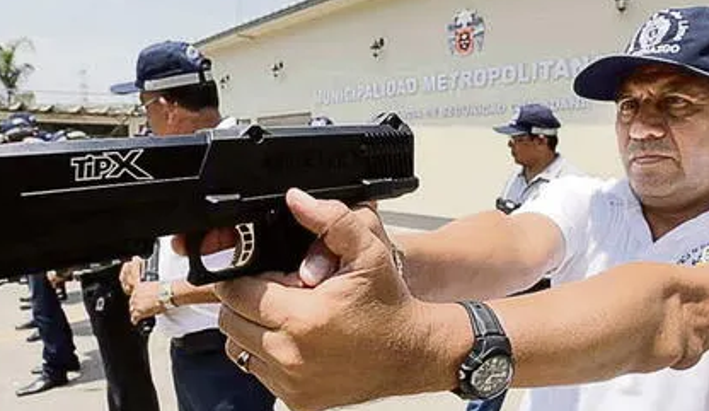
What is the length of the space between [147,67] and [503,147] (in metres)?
7.35

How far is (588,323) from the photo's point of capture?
0.81 meters

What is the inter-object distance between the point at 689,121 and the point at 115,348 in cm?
285

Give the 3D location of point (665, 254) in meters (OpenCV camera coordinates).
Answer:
(0.63, 0.10, 1.18)

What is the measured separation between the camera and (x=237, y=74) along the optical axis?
1667 cm

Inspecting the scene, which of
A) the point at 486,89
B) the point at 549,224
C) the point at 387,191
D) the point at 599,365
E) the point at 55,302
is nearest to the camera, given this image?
the point at 599,365

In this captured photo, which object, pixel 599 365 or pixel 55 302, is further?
pixel 55 302

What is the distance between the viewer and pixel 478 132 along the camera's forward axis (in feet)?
30.6

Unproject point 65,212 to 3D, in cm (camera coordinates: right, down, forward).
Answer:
(-38, 1, 82)

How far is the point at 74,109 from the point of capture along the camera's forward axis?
1123 inches

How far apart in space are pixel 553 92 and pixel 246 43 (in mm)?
10081

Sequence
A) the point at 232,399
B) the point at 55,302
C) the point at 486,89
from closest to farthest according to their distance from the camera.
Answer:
the point at 232,399, the point at 55,302, the point at 486,89

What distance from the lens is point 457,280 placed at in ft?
4.06

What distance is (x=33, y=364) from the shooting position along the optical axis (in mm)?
4954

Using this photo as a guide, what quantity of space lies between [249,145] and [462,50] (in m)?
9.09

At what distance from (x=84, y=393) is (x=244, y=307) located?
4066mm

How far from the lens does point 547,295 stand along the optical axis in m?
0.85

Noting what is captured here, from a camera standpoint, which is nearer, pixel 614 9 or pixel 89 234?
pixel 89 234

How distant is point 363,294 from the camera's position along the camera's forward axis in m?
0.73

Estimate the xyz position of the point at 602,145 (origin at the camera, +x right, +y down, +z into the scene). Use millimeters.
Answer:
(3126, -747, 7456)

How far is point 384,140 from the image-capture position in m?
1.14

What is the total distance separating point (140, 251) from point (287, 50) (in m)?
14.1

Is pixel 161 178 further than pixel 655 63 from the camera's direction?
No
